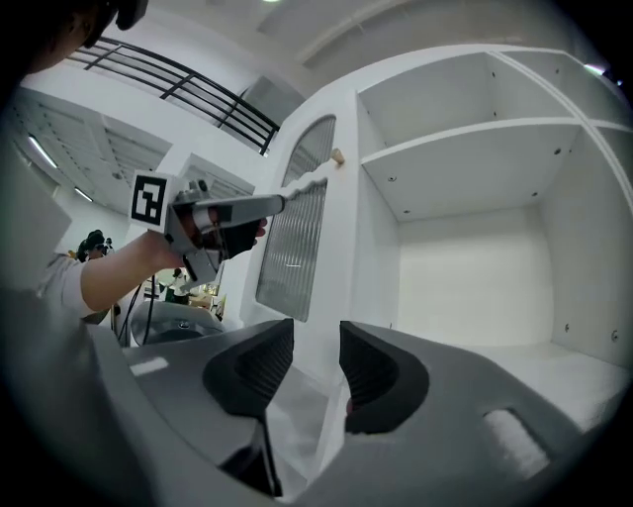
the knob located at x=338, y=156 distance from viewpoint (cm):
22
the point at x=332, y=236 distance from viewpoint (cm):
20
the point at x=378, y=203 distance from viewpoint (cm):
26
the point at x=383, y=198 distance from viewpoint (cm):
29
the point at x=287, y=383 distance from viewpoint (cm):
38
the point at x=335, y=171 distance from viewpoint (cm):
23
